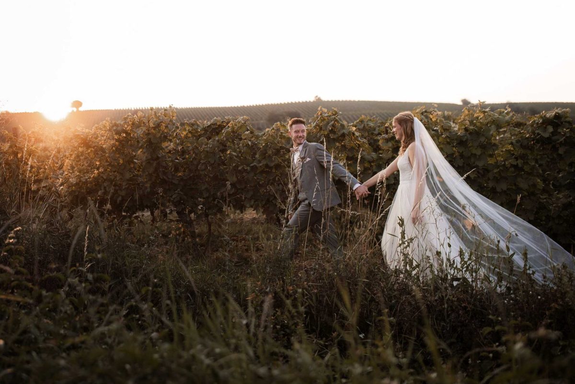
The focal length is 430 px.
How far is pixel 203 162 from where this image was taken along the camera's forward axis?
5.83 meters

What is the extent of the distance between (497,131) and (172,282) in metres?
5.10

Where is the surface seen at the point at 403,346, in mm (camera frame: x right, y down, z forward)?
(834, 1105, 3053)

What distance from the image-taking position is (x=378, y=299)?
319 centimetres

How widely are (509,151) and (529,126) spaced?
450 mm

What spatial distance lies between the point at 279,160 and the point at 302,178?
0.65 m

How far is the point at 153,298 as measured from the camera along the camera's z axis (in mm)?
3475

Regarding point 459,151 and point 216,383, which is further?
point 459,151

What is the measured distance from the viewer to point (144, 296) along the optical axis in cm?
349

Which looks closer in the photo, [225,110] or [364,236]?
[364,236]

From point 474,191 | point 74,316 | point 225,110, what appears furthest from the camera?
point 225,110

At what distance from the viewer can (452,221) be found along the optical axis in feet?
15.1

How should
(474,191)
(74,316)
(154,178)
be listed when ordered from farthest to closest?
1. (154,178)
2. (474,191)
3. (74,316)

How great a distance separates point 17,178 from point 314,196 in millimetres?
3567

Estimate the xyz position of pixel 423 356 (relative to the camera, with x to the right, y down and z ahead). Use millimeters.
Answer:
(941, 1136, 2936)

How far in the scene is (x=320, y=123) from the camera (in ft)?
20.2

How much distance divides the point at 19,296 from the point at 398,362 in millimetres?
2209

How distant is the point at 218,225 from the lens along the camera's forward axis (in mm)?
6258

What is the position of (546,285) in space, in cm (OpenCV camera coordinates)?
(185, 67, 304)

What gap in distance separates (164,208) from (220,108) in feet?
125

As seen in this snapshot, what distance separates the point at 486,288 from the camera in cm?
319

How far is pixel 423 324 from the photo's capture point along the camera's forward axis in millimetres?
3086
